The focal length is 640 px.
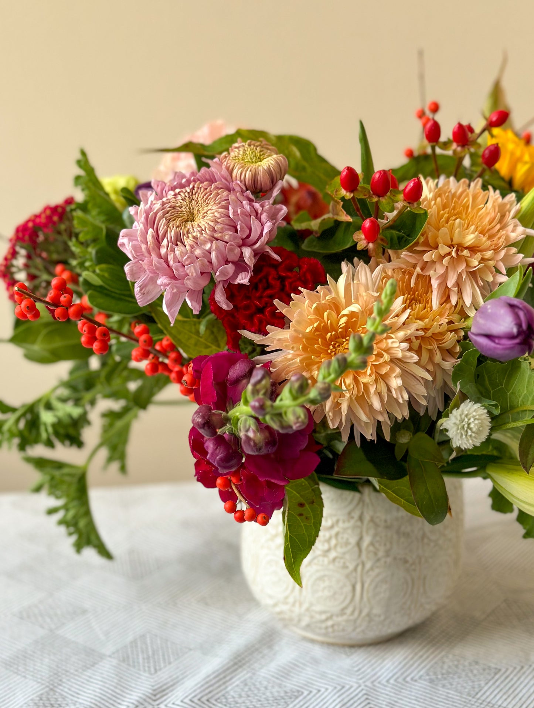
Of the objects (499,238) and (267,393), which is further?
(499,238)

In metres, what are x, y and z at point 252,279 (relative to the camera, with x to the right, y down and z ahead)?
(-0.01, -0.04, 0.37)

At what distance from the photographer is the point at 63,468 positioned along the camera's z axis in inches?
24.1

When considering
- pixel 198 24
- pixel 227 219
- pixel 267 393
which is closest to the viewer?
pixel 267 393

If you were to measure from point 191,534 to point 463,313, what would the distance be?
0.45 meters

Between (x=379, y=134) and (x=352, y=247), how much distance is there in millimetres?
720

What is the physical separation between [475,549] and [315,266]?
0.41 meters

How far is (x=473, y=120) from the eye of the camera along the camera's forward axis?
107 cm

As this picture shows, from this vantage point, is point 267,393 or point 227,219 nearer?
point 267,393

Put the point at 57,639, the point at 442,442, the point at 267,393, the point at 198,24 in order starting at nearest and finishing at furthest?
the point at 267,393 < the point at 442,442 < the point at 57,639 < the point at 198,24

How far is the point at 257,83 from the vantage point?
102 centimetres

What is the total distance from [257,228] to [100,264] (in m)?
0.15

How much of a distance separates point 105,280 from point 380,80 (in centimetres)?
77

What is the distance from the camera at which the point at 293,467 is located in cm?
33

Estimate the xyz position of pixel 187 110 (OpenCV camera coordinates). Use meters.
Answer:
(-0.13, -0.39, 1.02)

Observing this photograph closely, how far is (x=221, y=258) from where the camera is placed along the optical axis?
348 mm

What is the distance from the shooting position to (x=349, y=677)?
1.56 ft

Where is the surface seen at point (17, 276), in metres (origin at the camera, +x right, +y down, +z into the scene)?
(-0.22, -0.07, 0.55)

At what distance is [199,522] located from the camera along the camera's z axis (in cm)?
73

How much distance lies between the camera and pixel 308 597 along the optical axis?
0.48m

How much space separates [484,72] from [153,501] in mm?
841

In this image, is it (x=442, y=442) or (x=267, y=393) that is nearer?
(x=267, y=393)

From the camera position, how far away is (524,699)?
444 mm
